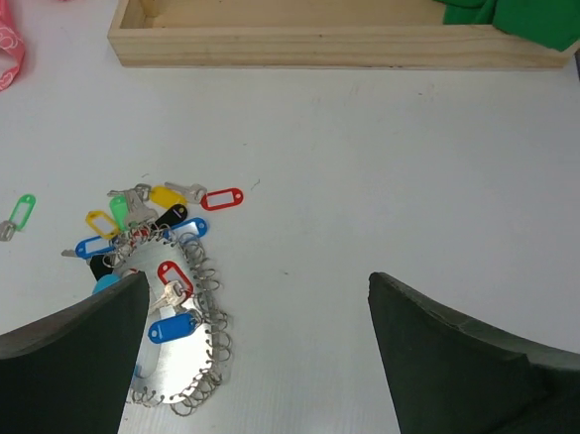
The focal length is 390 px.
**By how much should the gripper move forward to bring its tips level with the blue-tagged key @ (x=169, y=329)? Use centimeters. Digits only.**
8.8

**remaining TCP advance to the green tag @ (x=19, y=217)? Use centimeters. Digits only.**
22.7

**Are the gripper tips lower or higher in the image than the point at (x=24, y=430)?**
Higher

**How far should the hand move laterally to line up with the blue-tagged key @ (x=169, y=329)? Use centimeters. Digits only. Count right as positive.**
-9.0

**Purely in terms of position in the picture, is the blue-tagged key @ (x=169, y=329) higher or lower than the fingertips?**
Lower

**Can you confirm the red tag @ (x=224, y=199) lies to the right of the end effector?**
Nope

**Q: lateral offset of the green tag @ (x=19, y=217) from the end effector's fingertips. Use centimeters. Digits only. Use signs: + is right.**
-28.9

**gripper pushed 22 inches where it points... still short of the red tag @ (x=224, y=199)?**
Nope

